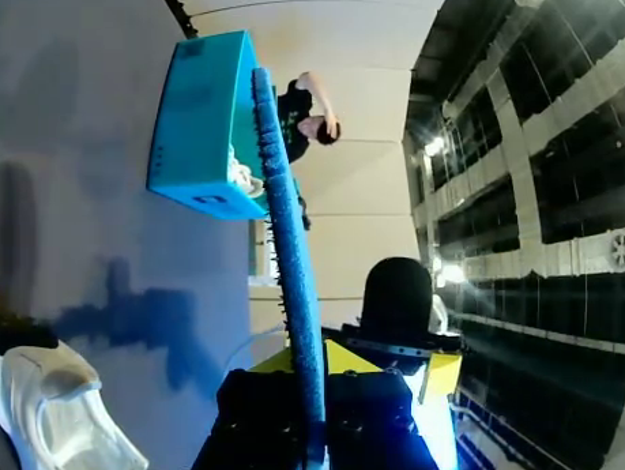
### Is the gap between the camera and the surface at (439,70) smaller than 6.8 metres? True or false?
True.

### Depth estimate for the surface at (474,418), please.
4.41 metres.

### Nearer to camera: the surface at (334,33), or the surface at (488,435)?
The surface at (334,33).

### Please compare the surface at (315,56) and the surface at (203,229) and say which is nearer to the camera.
The surface at (203,229).

### Is the separation between the surface at (131,49) and the camera under 0.1 metres? True or false?
False.

### Judging from the image, how far is the surface at (474,418) from the surface at (488,435)?
0.55 metres.

